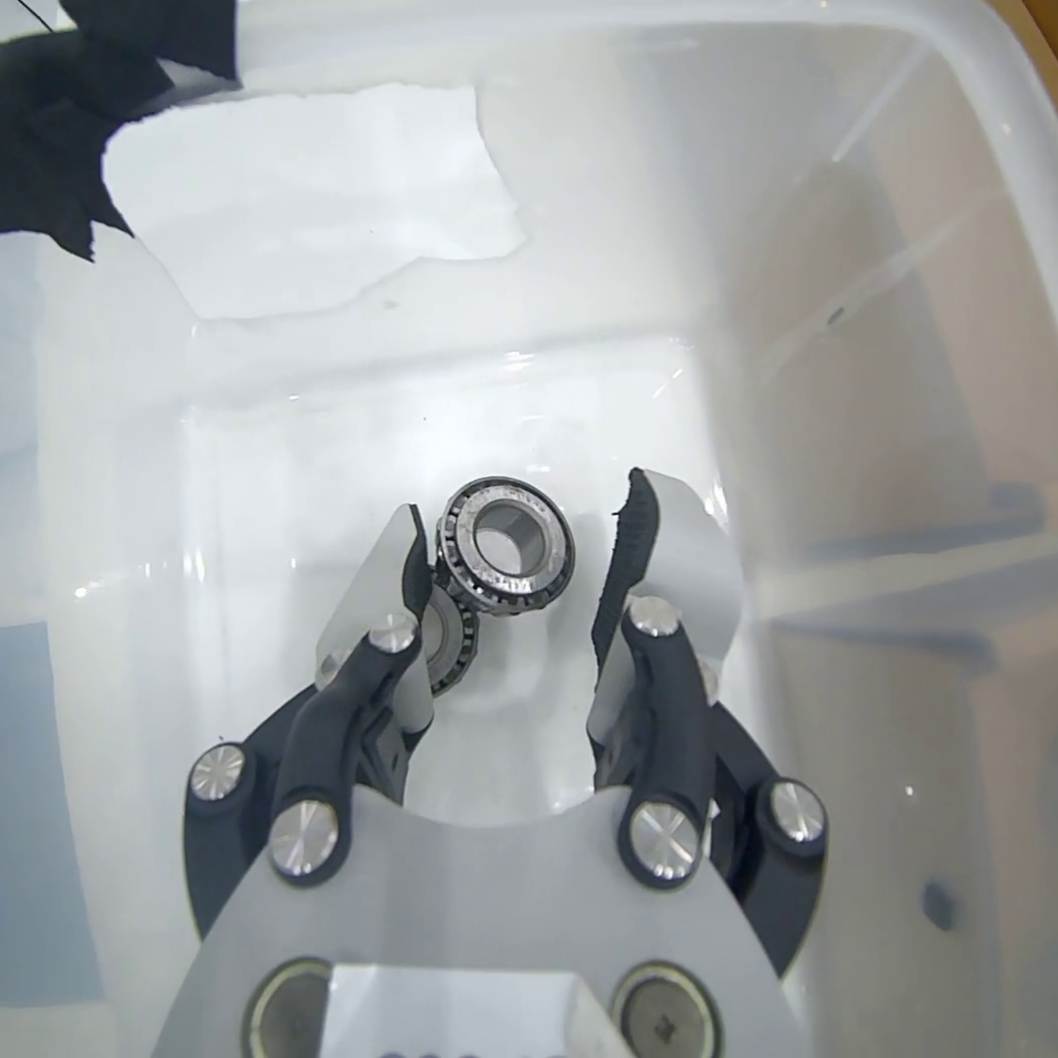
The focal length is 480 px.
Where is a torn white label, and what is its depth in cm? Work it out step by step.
Pixel: (313, 198)
Endpoints: (129, 225), (498, 174)
Apparent size = √((498 - 129)² + (225 - 174)²) = 373 px
Actual size ≈ 6.9 cm
Depth = focal length · actual size / apparent size = 480 · 6.9 / 373 = 8.9 cm
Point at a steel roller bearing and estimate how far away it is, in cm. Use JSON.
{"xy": [503, 547], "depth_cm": 13.4}
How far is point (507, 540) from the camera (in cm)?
13.4
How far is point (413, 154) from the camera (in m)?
0.08
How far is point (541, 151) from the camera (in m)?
0.08
